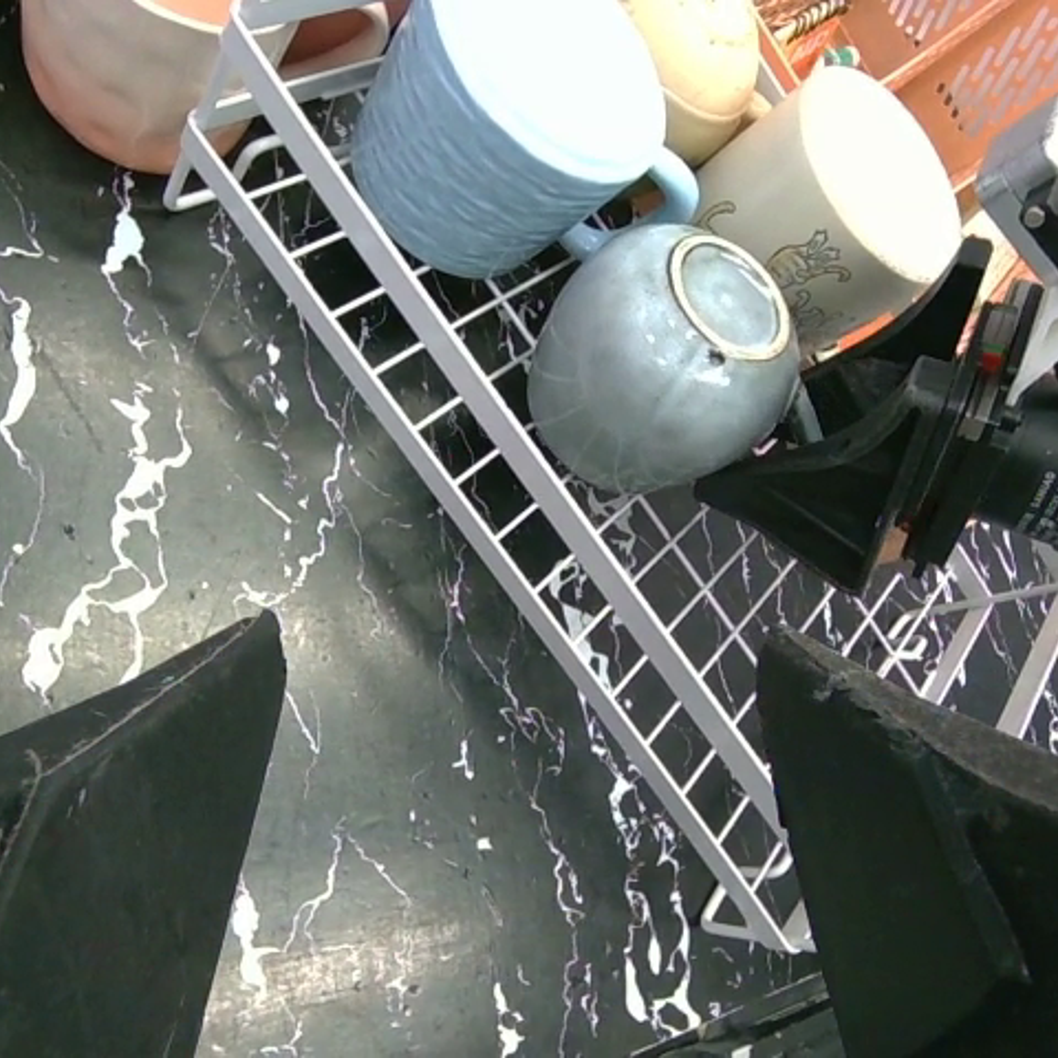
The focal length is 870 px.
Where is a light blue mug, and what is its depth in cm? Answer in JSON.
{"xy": [514, 111], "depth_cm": 28.0}
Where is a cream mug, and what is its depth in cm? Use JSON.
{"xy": [117, 67], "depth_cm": 28.7}
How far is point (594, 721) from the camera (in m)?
0.394
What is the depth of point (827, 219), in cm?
33.2
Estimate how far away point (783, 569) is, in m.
0.490
